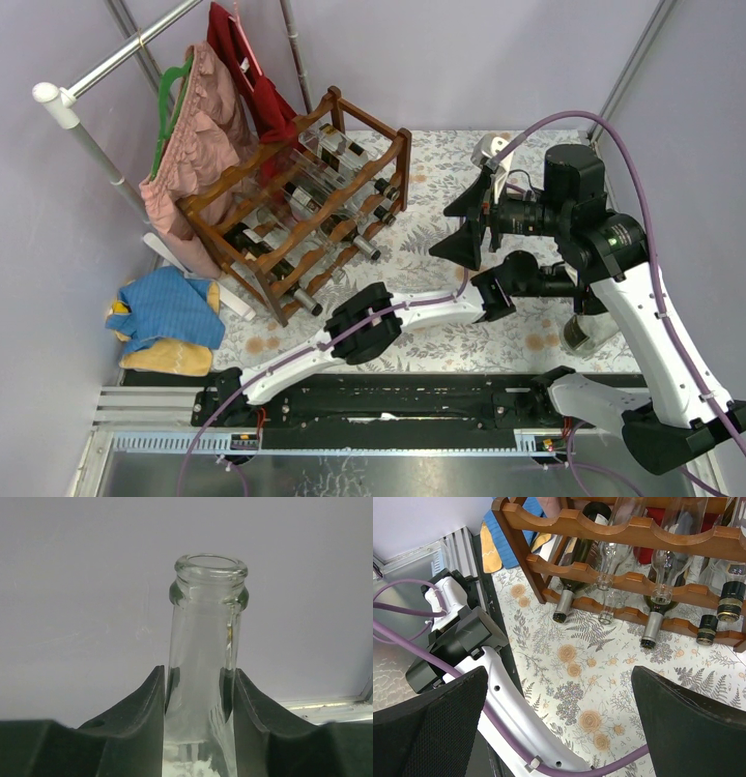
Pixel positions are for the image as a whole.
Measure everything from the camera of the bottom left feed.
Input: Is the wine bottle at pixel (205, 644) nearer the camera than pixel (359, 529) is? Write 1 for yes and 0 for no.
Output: 1
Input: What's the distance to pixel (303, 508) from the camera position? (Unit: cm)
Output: 29.4 centimeters
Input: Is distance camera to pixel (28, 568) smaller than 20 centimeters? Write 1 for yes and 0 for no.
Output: 0
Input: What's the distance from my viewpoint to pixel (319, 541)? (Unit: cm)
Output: 31.6 centimeters
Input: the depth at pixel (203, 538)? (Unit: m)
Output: 0.302 meters
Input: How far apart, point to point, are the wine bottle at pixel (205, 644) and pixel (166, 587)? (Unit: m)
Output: 0.220 meters
